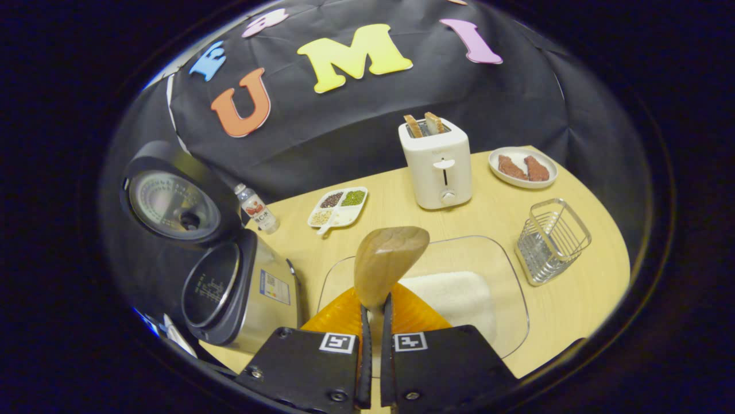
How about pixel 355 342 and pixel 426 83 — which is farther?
pixel 426 83

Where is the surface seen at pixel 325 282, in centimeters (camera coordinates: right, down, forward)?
(-8.7, 16.0, 33.6)

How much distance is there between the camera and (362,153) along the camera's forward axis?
0.66m

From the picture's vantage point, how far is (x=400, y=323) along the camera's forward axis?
0.273ft

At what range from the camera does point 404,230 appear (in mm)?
88

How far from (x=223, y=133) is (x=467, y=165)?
867 mm

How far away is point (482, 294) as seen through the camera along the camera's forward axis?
209mm

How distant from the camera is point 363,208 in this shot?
1.604 ft

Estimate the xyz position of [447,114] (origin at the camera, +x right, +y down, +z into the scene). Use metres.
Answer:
(0.277, -0.390, 0.537)

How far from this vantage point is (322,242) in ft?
1.43

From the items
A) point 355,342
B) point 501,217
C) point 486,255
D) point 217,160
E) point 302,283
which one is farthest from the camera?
point 217,160

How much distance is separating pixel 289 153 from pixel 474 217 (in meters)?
0.68

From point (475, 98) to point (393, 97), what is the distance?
1.023 feet

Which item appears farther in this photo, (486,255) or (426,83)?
(426,83)

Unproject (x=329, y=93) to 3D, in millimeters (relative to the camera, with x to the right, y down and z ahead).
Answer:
(-141, -470, 519)

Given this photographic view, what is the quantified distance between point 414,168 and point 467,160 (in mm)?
104

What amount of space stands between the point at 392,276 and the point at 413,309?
0.117 ft

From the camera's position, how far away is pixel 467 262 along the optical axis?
268 millimetres

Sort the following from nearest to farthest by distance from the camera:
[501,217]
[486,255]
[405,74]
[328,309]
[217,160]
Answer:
[328,309]
[486,255]
[501,217]
[405,74]
[217,160]

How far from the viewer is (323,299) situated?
30.2 cm

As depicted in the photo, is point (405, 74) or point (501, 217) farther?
point (405, 74)

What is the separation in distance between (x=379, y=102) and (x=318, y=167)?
0.37m

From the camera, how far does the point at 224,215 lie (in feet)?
0.73
